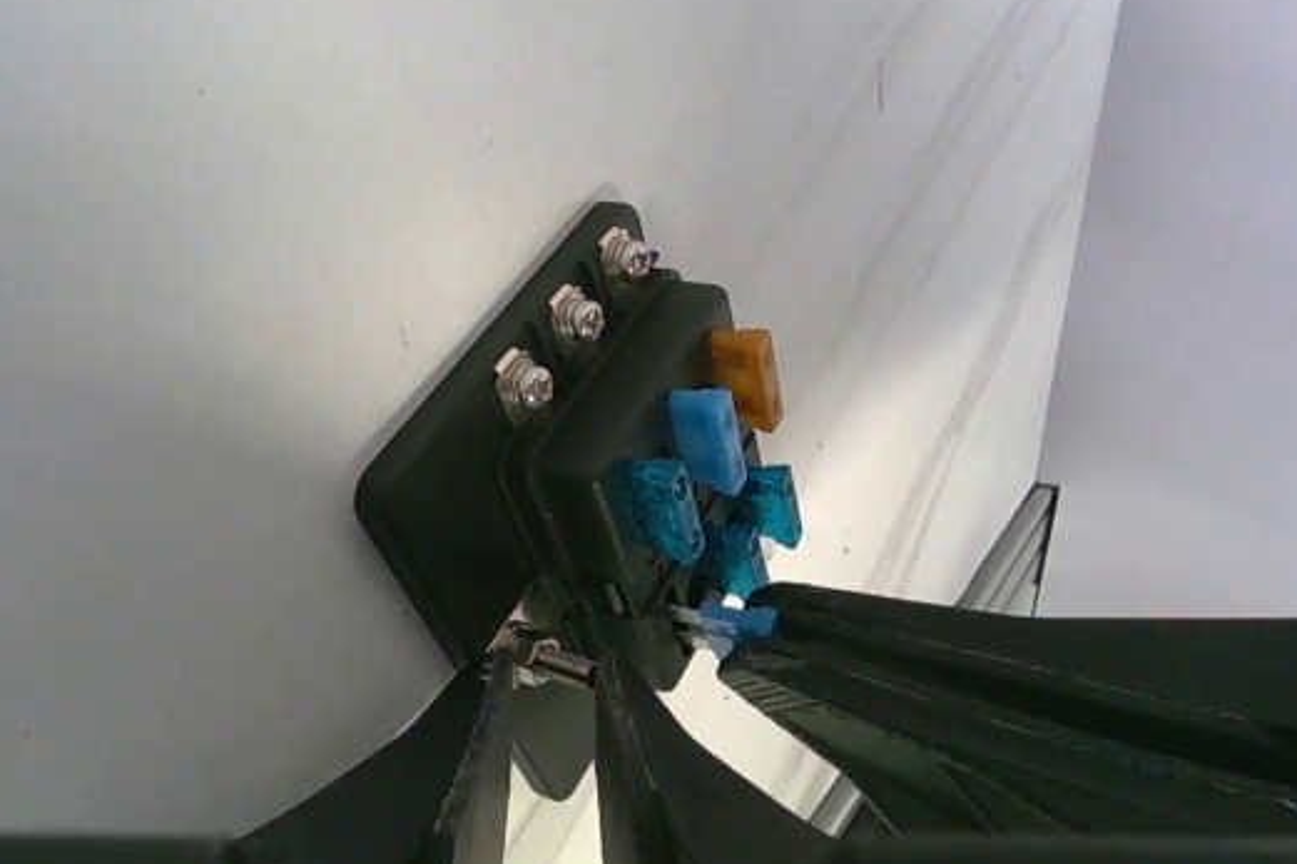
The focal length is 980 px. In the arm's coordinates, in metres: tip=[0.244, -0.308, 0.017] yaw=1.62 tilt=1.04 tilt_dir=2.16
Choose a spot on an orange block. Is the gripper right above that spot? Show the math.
Orange block: at (743, 352)
Going straight down, the gripper lands at: (491, 653)
Gap right in the picture: about 0.032 m
Gap up in the picture: about 0.044 m
Picture right, in the arm's axes = (cos(yaw), sin(yaw)) = (cos(1.62), sin(1.62)) = (-0.049, 0.999)
Picture up, in the arm's axes = (-sin(yaw), cos(yaw)) = (-0.999, -0.049)
Move = gap right * picture right + gap up * picture up = 0.032 * (-0.049, 0.999) + 0.044 * (-0.999, -0.049) = (-0.046, 0.030) m
New position = tip + move = (0.244, -0.308) + (-0.046, 0.030) = (0.198, -0.278) m
Distance to move = sqrt((-0.046)^2 + 0.030^2) = 0.055 m
Lined up (within 0.02 m)? 0.055 >= 0.02, so no
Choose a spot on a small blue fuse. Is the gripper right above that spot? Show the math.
Small blue fuse: at (660, 484)
Going straight down, the gripper lands at: (491, 653)
Gap right in the picture: about 0.012 m
Gap up in the picture: about 0.029 m
Picture right, in the arm's axes = (cos(yaw), sin(yaw)) = (cos(1.62), sin(1.62)) = (-0.049, 0.999)
Picture up, in the arm's axes = (-sin(yaw), cos(yaw)) = (-0.999, -0.049)
Move = gap right * picture right + gap up * picture up = 0.012 * (-0.049, 0.999) + 0.029 * (-0.999, -0.049) = (-0.030, 0.011) m
New position = tip + move = (0.244, -0.308) + (-0.030, 0.011) = (0.214, -0.297) m
Distance to move = sqrt((-0.030)^2 + 0.011^2) = 0.032 m
Lined up (within 0.02 m)? 0.032 >= 0.02, so no
